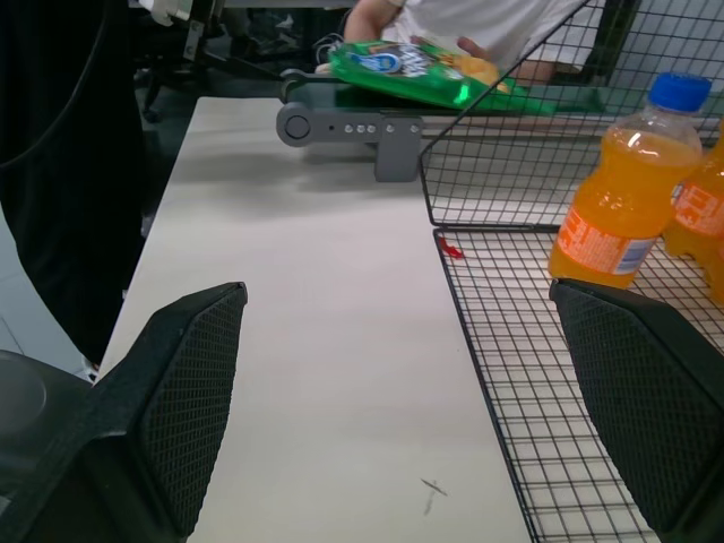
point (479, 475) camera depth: 231 millimeters
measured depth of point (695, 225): 364 millimeters
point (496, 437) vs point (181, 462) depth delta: 183 millimeters
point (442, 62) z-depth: 443 millimeters
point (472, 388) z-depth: 273 millimeters
